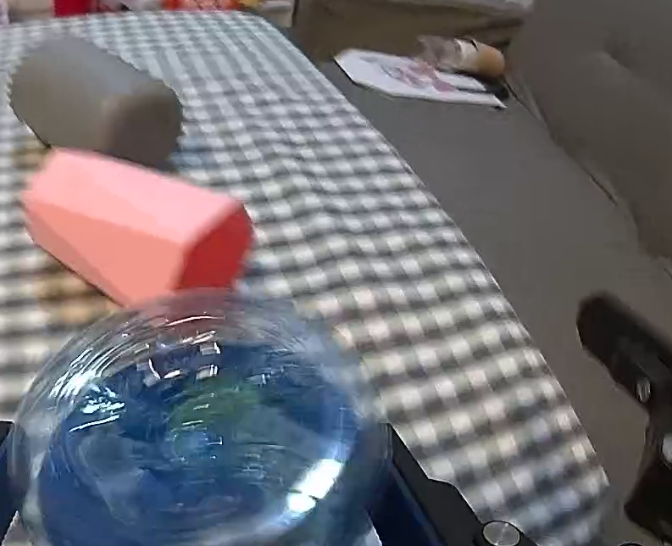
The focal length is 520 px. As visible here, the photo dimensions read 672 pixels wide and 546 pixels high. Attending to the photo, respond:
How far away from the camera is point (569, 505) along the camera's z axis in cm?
21.5

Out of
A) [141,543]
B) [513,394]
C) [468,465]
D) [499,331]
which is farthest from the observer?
[499,331]

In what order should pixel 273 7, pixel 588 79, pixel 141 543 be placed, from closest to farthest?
pixel 141 543, pixel 588 79, pixel 273 7

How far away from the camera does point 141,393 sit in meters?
0.088

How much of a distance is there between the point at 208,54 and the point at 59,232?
296 mm

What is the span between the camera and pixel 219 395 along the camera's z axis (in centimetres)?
9.0

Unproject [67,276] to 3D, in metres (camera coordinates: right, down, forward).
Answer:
(-0.129, 0.001, 0.229)

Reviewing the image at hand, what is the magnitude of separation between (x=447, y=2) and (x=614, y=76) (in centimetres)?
40.1

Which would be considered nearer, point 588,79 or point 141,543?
point 141,543

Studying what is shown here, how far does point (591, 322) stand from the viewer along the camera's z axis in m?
0.147

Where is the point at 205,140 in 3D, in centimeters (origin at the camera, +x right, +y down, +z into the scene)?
(-8.5, -9.0, 33.5)

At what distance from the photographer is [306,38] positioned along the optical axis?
3.313 ft

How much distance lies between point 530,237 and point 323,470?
0.714 meters

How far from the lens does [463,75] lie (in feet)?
3.613

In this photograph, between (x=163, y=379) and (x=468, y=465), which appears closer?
(x=163, y=379)

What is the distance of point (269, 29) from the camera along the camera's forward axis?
0.513 m

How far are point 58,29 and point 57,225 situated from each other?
359 millimetres

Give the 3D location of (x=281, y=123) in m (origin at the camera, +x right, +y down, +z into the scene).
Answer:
(-0.037, -0.110, 0.373)

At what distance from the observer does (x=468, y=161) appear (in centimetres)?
83.5

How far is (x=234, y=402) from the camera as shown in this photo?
9.0cm

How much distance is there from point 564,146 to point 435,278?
882mm

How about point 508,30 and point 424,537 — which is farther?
point 508,30

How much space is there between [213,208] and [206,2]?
1644 mm
